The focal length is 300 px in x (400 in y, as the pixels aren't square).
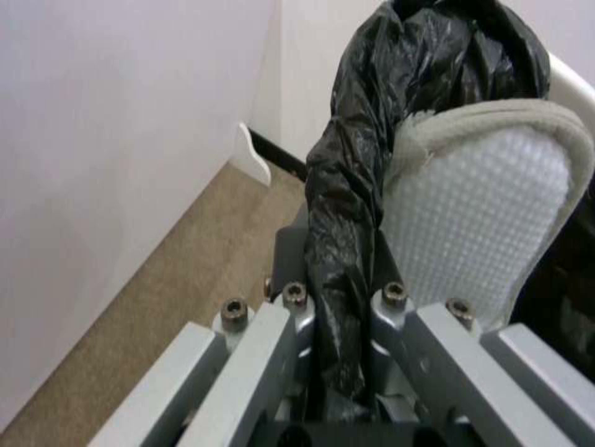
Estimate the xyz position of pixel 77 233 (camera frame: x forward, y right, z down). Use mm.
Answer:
(392, -287, 11)

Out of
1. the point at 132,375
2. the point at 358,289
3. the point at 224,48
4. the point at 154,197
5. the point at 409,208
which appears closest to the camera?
the point at 358,289

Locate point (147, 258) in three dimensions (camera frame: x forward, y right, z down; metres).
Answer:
(0.621, -0.309, 0.055)

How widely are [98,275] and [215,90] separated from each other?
0.372m

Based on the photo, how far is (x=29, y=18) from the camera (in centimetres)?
25.5

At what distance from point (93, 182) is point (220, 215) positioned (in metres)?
0.399

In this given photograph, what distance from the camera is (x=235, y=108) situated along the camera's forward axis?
831mm

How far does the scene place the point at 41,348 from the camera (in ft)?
1.291

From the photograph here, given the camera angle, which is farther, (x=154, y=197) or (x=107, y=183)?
(x=154, y=197)

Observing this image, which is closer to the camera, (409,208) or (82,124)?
(409,208)

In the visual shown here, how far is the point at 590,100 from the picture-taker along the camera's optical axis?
6.45 inches

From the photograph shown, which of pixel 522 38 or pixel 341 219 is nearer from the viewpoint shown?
pixel 341 219

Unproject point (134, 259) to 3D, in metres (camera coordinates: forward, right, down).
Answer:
(0.560, -0.302, 0.052)

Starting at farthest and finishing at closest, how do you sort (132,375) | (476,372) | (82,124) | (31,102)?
(132,375) → (82,124) → (31,102) → (476,372)

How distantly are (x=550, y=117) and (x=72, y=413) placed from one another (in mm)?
574

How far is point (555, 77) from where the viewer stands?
162mm

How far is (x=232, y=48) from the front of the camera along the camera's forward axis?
67.8cm

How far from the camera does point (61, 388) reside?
1.445ft

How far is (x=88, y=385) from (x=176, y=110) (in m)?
0.362

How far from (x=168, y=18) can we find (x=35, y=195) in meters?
0.247

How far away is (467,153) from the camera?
0.336ft

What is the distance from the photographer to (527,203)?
0.359 ft

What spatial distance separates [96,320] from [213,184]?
40.6 centimetres
